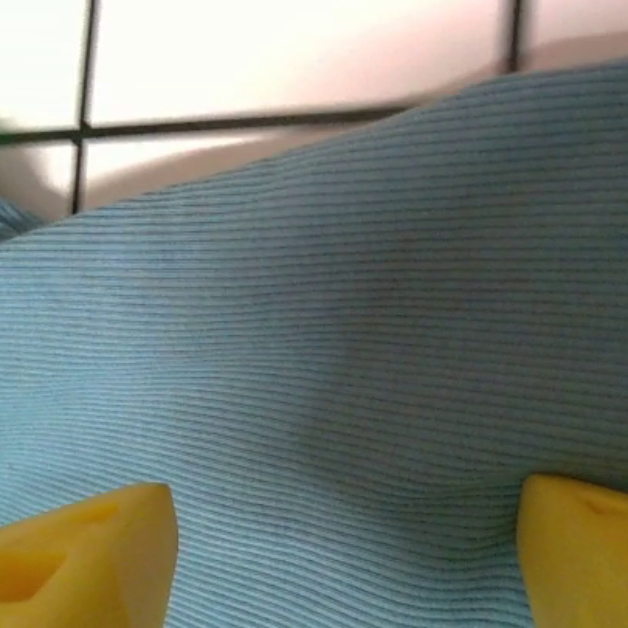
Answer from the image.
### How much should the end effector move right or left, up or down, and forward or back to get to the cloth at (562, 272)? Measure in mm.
right: 31 mm; up: 34 mm; forward: 13 mm

